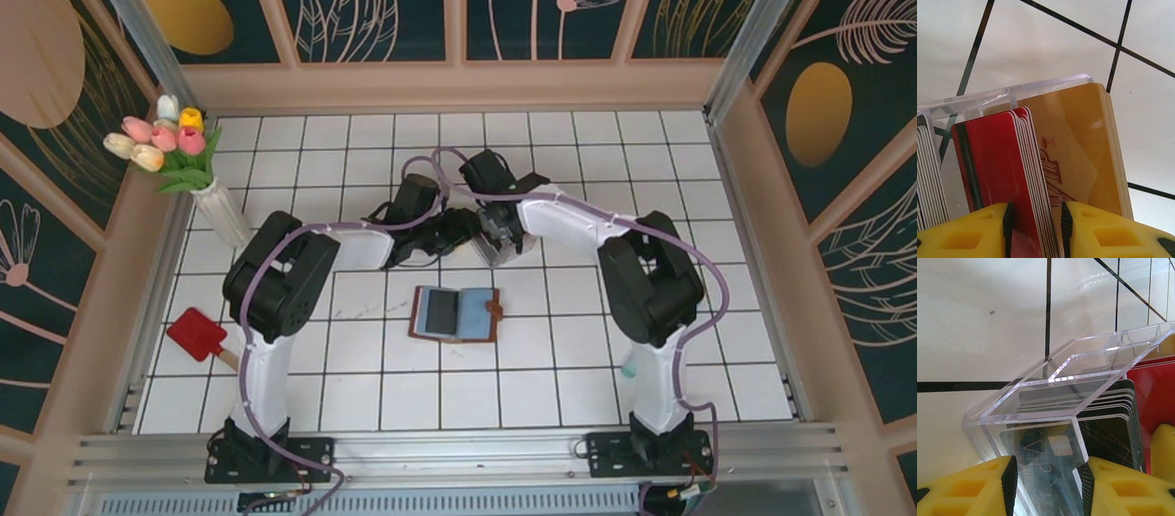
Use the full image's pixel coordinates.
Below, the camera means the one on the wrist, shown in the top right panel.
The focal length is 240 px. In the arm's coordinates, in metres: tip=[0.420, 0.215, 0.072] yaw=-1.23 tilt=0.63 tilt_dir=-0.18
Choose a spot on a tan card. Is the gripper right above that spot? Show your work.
Tan card: pixel (1080, 137)
Spot straight below the gripper: (1038, 215)
Error right in the picture ≈ 0.016 m
Error up in the picture ≈ 0.030 m
Picture right, in the arm's axes = (cos(yaw), sin(yaw)) = (cos(-1.23), sin(-1.23)) = (0.334, -0.942)
Picture up, in the arm's axes = (-sin(yaw), cos(yaw)) = (0.942, 0.334)
Move = error right × picture right + error up × picture up = 0.016 × (0.334, -0.942) + 0.030 × (0.942, 0.334) = (0.034, -0.005) m
New position = tip + move = (0.420, 0.215) + (0.034, -0.005) = (0.454, 0.210) m
Distance to move = √(0.034² + (-0.005)²) = 0.034 m
Lined up (within 0.02 m)? 0.034 ≥ 0.02, so no
